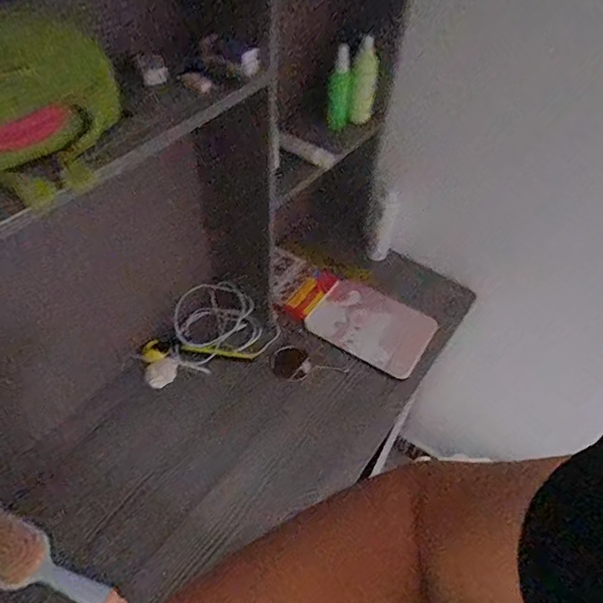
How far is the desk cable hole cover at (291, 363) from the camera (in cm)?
80.8
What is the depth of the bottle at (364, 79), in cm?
75.5
